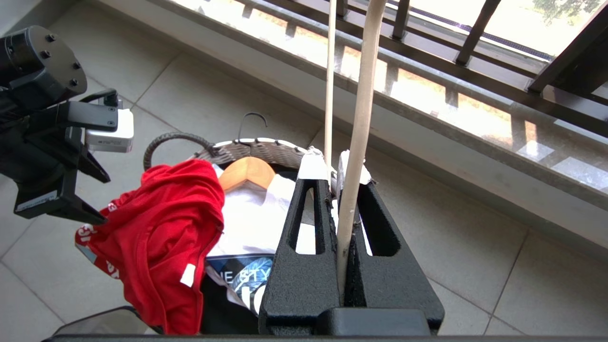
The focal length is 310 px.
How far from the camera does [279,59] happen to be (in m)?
0.712

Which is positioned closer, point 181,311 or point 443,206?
point 181,311

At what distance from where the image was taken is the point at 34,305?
83.1 cm

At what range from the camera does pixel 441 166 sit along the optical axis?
72.7 cm

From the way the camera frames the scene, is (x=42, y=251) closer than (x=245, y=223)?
No

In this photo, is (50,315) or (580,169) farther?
(50,315)

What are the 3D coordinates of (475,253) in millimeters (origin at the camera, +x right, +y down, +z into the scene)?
(402, 200, 734)

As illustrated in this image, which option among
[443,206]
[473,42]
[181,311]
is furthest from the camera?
[443,206]

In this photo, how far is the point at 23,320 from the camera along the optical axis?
82.2 centimetres

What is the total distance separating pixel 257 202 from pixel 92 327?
39.1 centimetres

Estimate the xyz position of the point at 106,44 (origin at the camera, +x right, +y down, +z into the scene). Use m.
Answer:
(-0.727, -0.456, 1.126)

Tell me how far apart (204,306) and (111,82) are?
93.3cm

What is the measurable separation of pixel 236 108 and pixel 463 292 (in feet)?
2.586

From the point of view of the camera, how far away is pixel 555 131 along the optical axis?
1.721 feet

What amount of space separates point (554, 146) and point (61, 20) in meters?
1.620

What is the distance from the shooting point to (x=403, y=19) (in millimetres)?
535

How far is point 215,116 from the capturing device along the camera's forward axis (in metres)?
0.960

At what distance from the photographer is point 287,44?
674 millimetres

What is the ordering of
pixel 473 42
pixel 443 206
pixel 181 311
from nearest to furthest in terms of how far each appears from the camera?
pixel 181 311 < pixel 473 42 < pixel 443 206

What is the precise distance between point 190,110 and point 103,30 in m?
0.539

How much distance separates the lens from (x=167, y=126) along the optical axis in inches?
38.42

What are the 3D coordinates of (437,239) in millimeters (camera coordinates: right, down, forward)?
(322, 171, 760)

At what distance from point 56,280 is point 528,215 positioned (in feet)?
3.983
